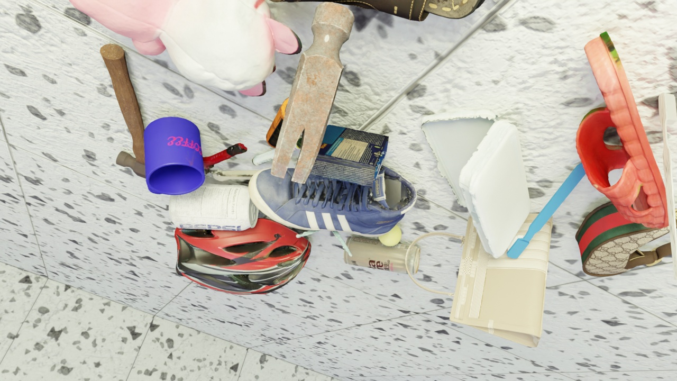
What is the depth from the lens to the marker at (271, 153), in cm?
70.3
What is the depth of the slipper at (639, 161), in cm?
46.9
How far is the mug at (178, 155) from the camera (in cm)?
71.3
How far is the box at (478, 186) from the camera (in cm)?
61.2
